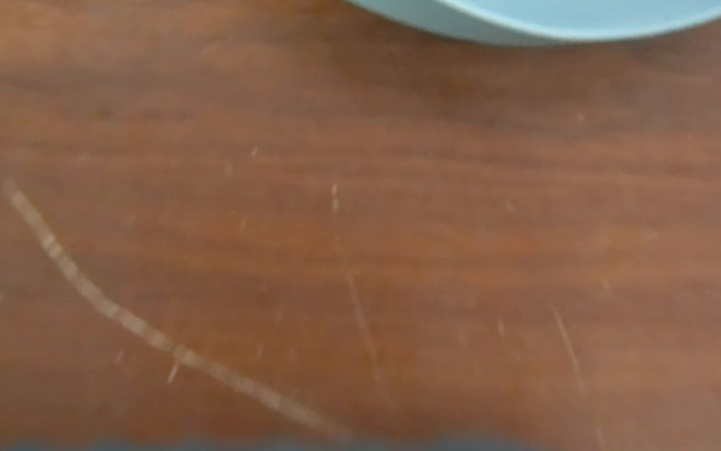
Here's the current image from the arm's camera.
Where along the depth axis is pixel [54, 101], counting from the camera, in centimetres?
11.2 centimetres.
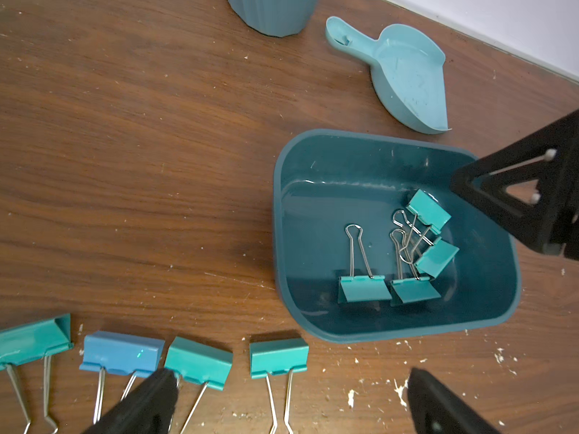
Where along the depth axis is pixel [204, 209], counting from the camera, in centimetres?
23.8 centimetres.
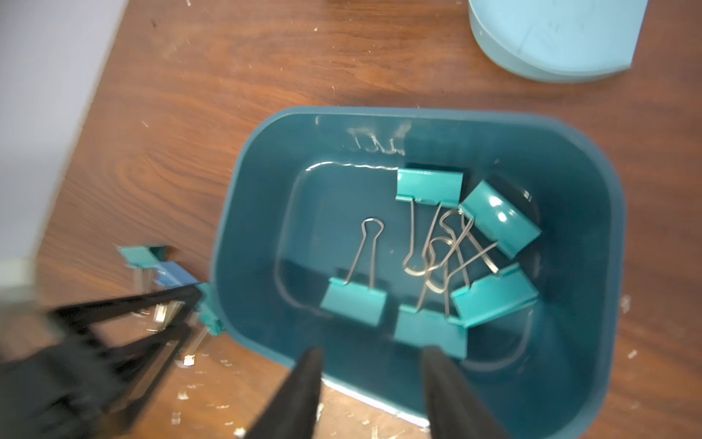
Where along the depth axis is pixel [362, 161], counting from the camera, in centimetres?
22.9 centimetres.
